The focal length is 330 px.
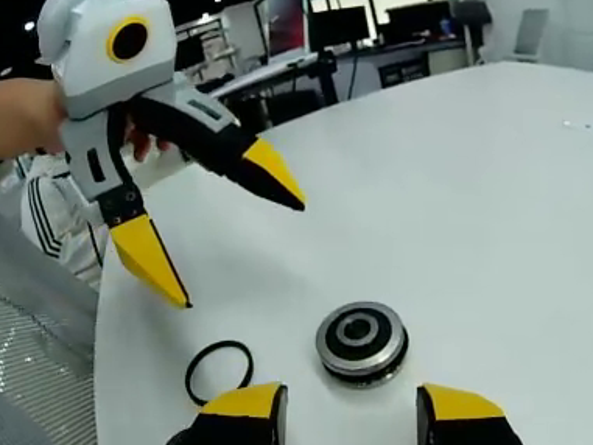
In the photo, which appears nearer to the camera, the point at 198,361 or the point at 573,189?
the point at 198,361

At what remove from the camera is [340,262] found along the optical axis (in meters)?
0.22

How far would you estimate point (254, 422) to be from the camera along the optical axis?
83 millimetres

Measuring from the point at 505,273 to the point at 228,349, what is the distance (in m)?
0.17

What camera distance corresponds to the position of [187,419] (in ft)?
0.49

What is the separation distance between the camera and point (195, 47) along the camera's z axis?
2.88 meters

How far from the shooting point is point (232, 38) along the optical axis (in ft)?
14.63

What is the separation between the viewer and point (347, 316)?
0.15m

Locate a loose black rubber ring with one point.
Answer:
[220,374]

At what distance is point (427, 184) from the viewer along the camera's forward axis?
281 millimetres

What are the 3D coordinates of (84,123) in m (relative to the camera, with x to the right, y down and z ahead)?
(-0.128, -0.057, 0.160)

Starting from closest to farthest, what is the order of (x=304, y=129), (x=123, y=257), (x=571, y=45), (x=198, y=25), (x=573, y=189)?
(x=123, y=257) < (x=573, y=189) < (x=304, y=129) < (x=571, y=45) < (x=198, y=25)

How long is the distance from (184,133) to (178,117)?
0.01 meters

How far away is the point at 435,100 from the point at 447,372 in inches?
20.82

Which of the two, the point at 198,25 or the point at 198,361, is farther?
the point at 198,25

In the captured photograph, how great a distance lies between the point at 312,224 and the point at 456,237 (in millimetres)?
120

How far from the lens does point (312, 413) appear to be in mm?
135

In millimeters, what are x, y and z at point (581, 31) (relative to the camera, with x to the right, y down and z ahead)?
(1552, -1124, 1101)
